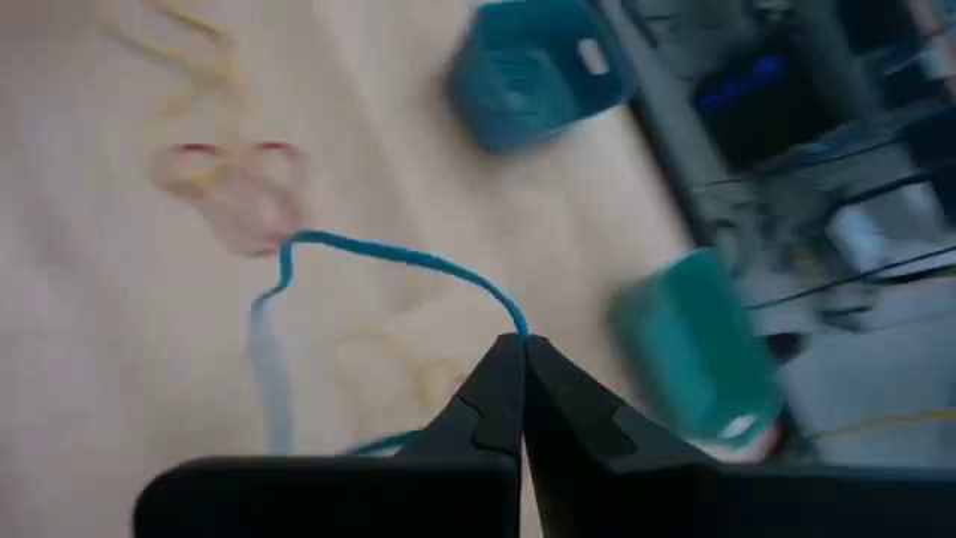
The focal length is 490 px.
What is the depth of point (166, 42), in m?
0.286
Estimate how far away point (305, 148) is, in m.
0.315
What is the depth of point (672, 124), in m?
2.241
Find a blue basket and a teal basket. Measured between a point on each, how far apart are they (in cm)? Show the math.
Blue basket: pixel (529, 88), depth ≈ 44.3 cm
Teal basket: pixel (698, 357), depth ≈ 46.0 cm
Gap in the image plane ≈ 29.7 cm
Depth gap = 46.0 - 44.3 = 1.7 cm
Straight-line distance = √(gap in the image plane² + depth gap²) = √(29.7² + 1.7²) = 29.7 cm
